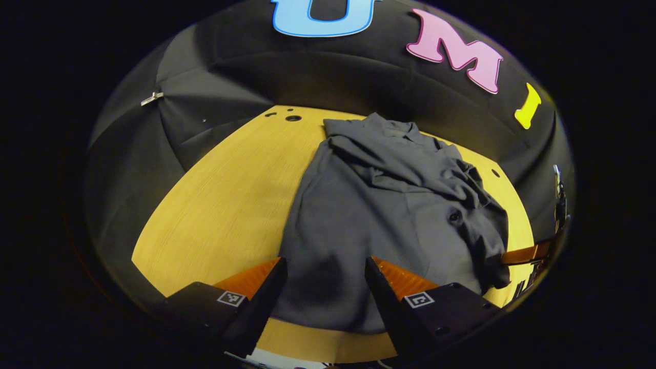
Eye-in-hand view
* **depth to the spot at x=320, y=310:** 14.0 cm
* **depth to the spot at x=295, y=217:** 23.3 cm
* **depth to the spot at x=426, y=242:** 20.8 cm
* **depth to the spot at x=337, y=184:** 28.6 cm
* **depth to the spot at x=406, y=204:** 26.6 cm
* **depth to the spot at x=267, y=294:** 8.2 cm
